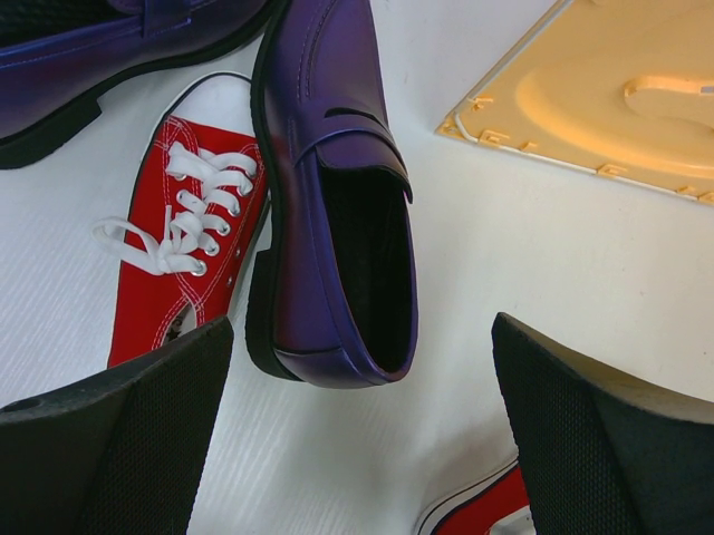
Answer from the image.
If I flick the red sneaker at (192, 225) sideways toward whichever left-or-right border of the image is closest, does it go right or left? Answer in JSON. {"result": "left"}
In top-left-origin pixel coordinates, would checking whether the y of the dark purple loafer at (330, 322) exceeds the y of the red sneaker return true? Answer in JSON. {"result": "yes"}
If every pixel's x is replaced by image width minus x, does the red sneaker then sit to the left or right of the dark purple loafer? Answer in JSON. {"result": "right"}
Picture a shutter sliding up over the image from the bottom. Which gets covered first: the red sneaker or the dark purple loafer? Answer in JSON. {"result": "the dark purple loafer"}
